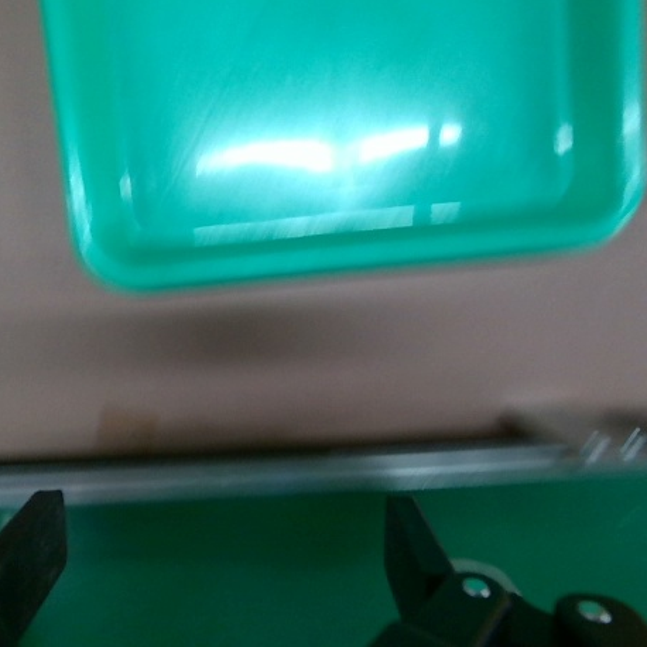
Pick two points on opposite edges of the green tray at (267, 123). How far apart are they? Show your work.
True size ≈ 25.4 cm
Edges: (60, 129), (646, 129)
Size in the image = 646 - 60 = 586 px
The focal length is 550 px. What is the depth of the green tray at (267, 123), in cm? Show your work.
Distance from the camera = focal length · true size / size in the image = 550 · 25.4 / 586 = 23.8 cm
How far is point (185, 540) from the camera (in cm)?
21.1
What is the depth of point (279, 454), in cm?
27.8
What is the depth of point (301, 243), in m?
0.258
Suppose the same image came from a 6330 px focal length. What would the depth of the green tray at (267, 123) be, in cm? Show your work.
Distance from the camera = focal length · true size / size in the image = 6330 · 25.4 / 586 = 274.4 cm
